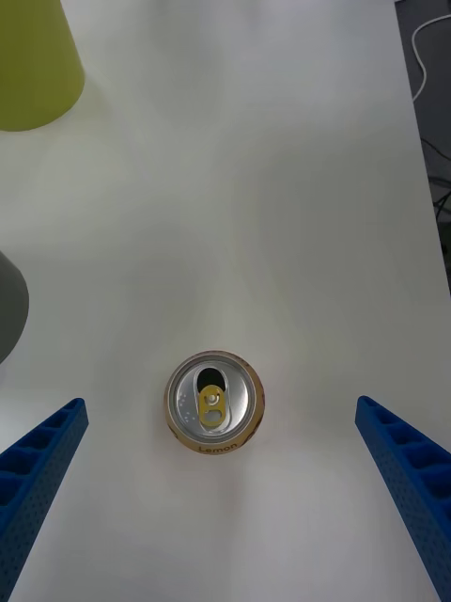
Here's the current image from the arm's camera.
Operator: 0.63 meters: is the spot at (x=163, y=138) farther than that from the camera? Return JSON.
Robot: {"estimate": false}
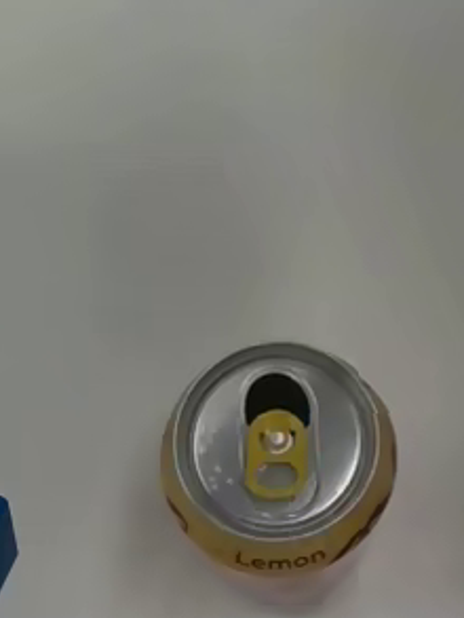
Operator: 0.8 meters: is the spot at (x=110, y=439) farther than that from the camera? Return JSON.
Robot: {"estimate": false}
